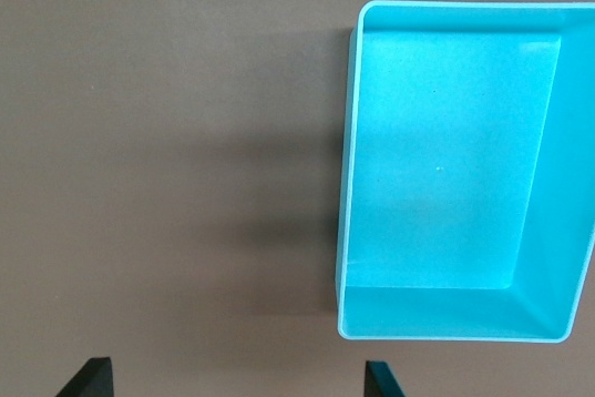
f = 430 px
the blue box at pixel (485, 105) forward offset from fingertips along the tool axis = 32.1 centimeters
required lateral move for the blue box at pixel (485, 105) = right
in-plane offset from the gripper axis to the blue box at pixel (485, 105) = 25.0 centimeters to the right, then 14.4 centimeters up
